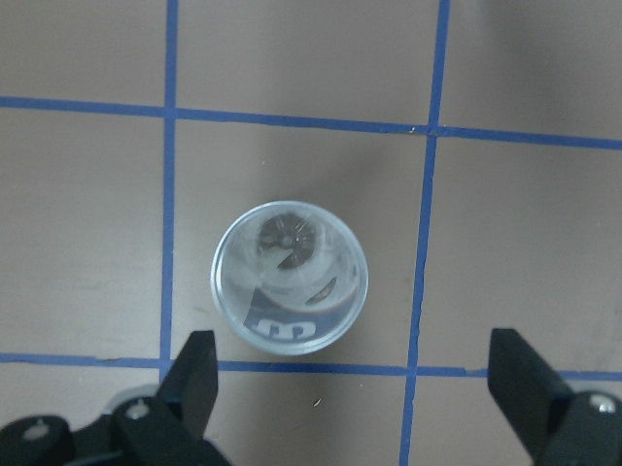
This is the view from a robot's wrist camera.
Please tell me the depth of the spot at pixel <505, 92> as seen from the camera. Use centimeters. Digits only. 42.9
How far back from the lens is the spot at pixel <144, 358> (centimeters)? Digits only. 42.9
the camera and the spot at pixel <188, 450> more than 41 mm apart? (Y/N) Y.
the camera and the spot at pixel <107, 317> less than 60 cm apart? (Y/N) Y.
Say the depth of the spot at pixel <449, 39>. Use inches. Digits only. 16.6
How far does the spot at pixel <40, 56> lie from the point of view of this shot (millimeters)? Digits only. 398
